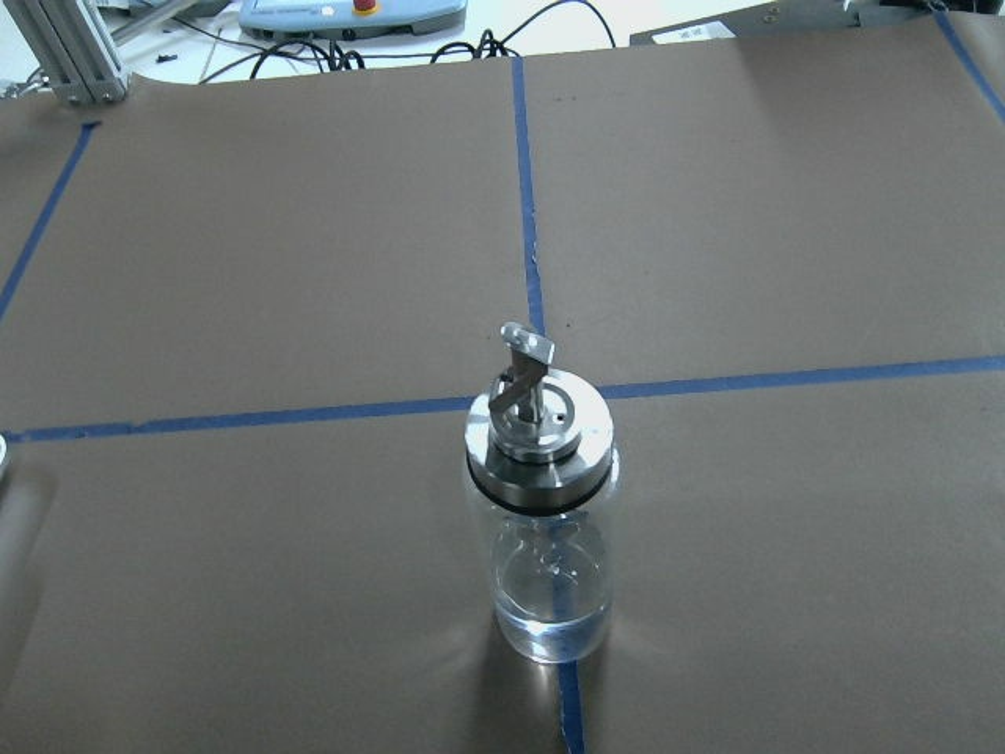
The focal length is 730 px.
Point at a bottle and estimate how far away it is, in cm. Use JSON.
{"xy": [539, 432], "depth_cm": 24.1}
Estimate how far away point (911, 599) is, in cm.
37.0
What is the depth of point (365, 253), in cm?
54.8
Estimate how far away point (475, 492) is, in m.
0.26
